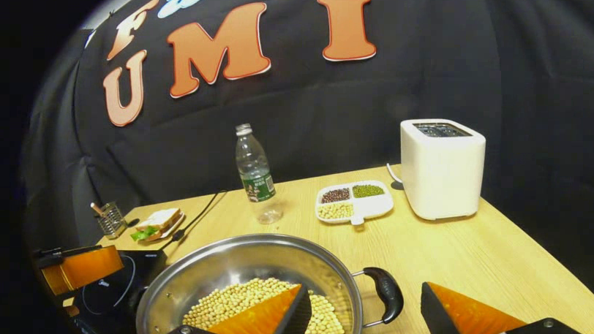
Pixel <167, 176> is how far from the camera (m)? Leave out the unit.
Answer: 0.765
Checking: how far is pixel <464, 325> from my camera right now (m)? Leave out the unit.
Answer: 0.061
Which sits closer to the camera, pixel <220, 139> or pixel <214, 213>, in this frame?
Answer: pixel <214, 213>
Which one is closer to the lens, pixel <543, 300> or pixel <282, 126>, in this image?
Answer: pixel <543, 300>
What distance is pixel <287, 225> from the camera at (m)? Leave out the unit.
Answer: 0.439
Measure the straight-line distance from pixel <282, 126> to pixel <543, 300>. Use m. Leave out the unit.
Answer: 0.712
